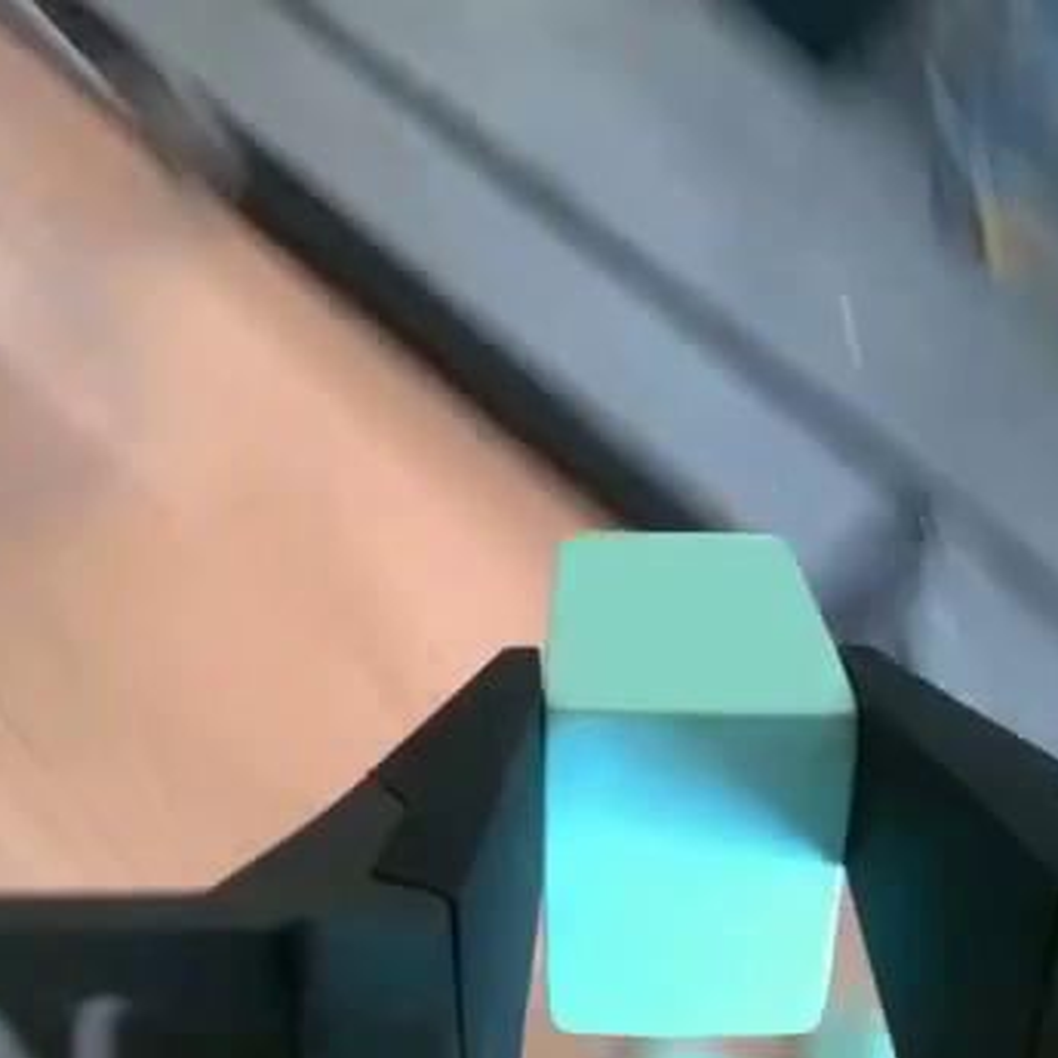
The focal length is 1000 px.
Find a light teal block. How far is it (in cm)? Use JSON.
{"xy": [702, 767], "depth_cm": 9.4}
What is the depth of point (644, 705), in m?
0.093
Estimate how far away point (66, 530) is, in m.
0.271
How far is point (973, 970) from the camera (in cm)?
6.7
